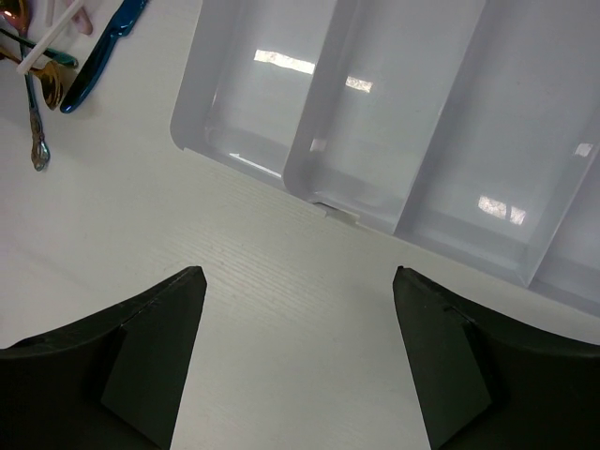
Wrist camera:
- I want to know how far the white tray at (233,162) is from the camera. (Unit: inches) Round it.
- Depth: 12 inches.
- how far away is the point at (246,323) from the camera in this shot
(Unit: inches) Round it.
- Maybe 12 inches.
- What distance separates the table at (142,216) from the camera in inches? Round it.
- The camera is 13 inches from the table at (142,216).
- The white tray at (233,162) is how far from the table at (142,216) in inches? Round it.
- Estimated: 4 inches.
